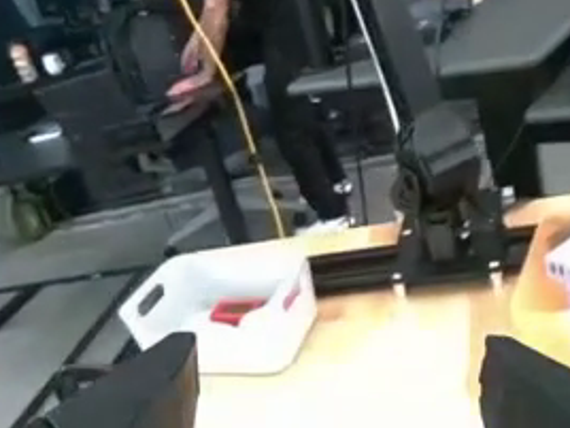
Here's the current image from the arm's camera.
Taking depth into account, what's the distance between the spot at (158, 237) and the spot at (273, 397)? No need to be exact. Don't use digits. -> two hundred ninety-eight centimetres
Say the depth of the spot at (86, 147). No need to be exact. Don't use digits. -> two hundred forty-four centimetres
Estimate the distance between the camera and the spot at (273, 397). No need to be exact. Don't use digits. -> sixty-eight centimetres
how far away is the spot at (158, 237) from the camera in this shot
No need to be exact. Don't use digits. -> three hundred fifty-eight centimetres
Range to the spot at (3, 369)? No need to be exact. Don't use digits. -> two hundred seventy-seven centimetres
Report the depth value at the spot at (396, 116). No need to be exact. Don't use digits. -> seventy-six centimetres
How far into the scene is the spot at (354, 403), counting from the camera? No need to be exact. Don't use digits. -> sixty-three centimetres
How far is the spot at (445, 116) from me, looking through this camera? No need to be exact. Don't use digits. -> seventy-three centimetres
